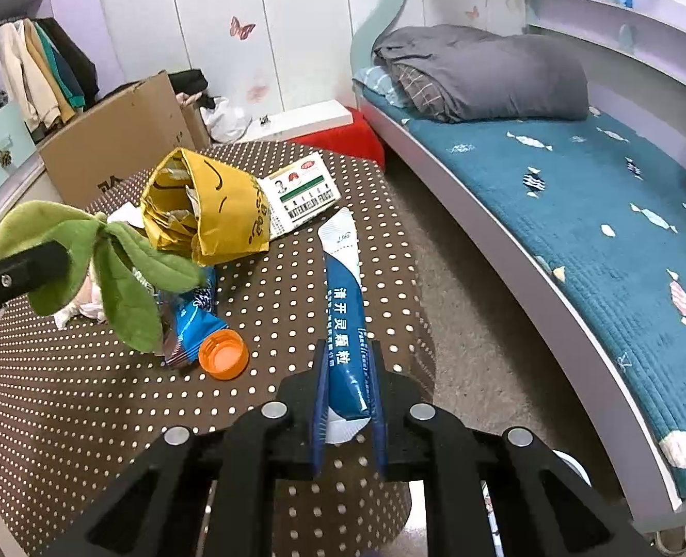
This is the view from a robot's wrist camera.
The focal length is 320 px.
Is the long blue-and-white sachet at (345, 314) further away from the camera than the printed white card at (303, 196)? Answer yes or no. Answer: No.
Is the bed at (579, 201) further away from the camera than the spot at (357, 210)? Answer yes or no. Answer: Yes.
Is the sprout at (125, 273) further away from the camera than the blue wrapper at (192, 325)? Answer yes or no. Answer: No.
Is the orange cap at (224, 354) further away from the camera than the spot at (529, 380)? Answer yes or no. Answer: No.
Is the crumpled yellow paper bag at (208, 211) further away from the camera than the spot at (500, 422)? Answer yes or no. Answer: No.
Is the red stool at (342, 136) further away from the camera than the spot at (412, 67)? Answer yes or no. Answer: Yes.
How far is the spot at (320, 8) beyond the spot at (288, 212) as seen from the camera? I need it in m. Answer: 0.842
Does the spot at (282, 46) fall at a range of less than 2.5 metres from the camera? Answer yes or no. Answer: Yes.
